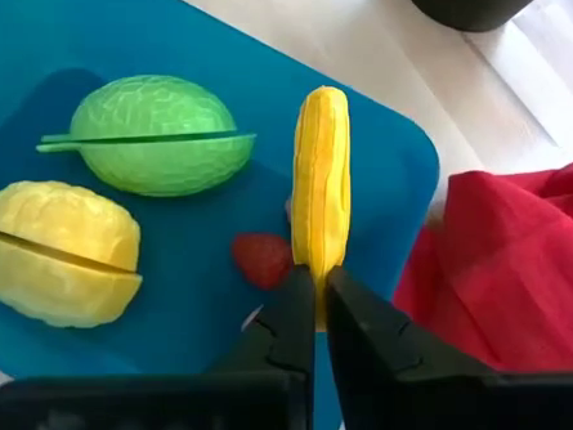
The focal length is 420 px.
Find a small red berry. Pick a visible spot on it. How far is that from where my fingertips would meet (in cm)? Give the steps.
Where the fingertips would meet: pixel (330, 284), depth ≈ 10.9 cm
Small red berry: pixel (263, 260), depth ≈ 17.4 cm
Ahead = object depth - fingertip depth = 17.4 - 10.9 = 6.5 cm
Right of the fingertips ≈ -2.1 cm
Down from the fingertips ≈ 0.1 cm
Distance = sqrt(ahead^2 + right^2 + down^2) = sqrt(6.5^2 + (-2.1)^2 + 0.1^2) = 6.8 cm
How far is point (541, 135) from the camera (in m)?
0.247
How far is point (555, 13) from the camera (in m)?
0.285
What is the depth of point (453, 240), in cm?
17.1
